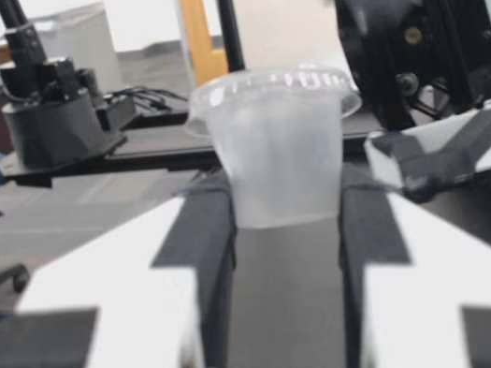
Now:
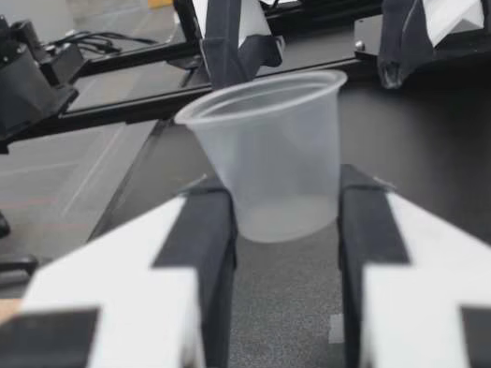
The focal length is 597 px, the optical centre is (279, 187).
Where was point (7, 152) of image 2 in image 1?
[50, 186]
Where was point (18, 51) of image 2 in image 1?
[79, 92]
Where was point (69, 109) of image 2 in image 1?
[116, 152]
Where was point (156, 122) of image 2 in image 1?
[196, 172]
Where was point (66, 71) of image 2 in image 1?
[119, 119]
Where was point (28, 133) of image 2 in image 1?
[74, 169]
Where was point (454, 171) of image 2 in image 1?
[488, 235]
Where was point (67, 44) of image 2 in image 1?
[124, 96]
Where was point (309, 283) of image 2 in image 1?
[332, 319]
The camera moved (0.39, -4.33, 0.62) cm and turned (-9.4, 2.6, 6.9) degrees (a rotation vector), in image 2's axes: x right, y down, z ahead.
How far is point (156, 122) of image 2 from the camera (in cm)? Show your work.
Match in image 1: (196, 172)
Lens distortion: small
Corrected for the turn = (196, 172) rotated by (9.4, -2.6, -6.9) degrees = (159, 85)
Disparity in y = 85 - 122 = -37 px
Pixels from centre = 85 - 187 = -102 px
Depth = (focal length · move down - pixels from centre · move ahead) / disparity = (597 · (-4.33) - (-102) · 0.62) / (-37) = (-2585.01 - (-63.24)) / (-37) = -2521.77 / (-37) = 68.2 cm
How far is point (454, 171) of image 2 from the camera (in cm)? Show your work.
Match in image 1: (488, 235)
Lens distortion: small
Corrected for the turn = (488, 235) rotated by (9.4, -2.6, -6.9) degrees = (457, 113)
Disparity in y = 113 - 171 = -58 px
Pixels from centre = 113 - 187 = -74 px
Depth = (focal length · move down - pixels from centre · move ahead) / disparity = (597 · (-4.33) - (-74) · 0.62) / (-58) = (-2585.01 - (-45.88)) / (-58) = -2539.13 / (-58) = 43.8 cm
